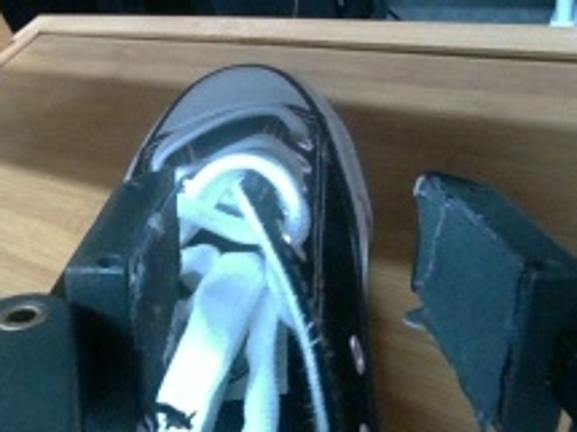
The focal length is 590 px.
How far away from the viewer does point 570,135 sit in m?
0.22

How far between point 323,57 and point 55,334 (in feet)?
0.82

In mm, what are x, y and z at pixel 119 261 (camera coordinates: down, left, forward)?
(6, 21, 72)

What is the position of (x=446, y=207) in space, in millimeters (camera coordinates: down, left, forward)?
(-1, -24, 93)

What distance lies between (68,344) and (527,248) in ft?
0.19

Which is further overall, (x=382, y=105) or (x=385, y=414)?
(x=382, y=105)

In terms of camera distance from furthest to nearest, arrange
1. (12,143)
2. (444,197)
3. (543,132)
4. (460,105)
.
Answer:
(12,143) → (460,105) → (543,132) → (444,197)

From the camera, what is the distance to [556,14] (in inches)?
55.26

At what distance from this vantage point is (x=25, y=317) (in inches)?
2.68

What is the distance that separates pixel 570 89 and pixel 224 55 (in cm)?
17.4

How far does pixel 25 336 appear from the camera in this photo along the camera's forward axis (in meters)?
0.06

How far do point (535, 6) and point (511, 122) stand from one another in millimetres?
1442

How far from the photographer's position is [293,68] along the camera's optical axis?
295 mm

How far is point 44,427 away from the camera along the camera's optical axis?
0.05m

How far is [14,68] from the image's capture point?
37.0cm

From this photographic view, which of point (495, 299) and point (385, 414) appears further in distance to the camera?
point (385, 414)

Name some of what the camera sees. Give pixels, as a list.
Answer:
- sneaker (264, 140)

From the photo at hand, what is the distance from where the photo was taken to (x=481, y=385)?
0.275 ft
